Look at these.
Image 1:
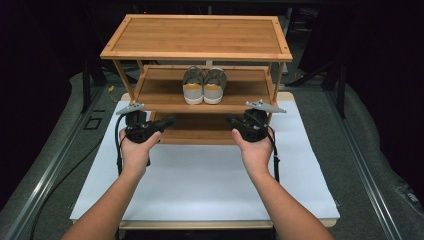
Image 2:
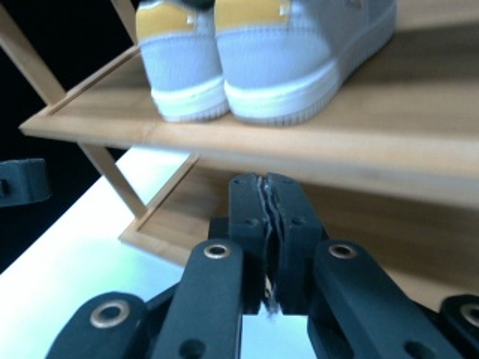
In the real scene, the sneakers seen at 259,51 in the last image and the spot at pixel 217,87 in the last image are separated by 4 cm, point to point.
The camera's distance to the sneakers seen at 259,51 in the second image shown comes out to 16 cm.
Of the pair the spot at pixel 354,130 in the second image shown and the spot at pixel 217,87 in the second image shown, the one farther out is the spot at pixel 217,87 in the second image shown.
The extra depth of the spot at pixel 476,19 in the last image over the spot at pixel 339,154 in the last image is 6 cm.
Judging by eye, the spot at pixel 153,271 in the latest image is 38 cm from the camera.
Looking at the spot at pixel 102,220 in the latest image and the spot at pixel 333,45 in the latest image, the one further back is the spot at pixel 102,220 in the latest image.
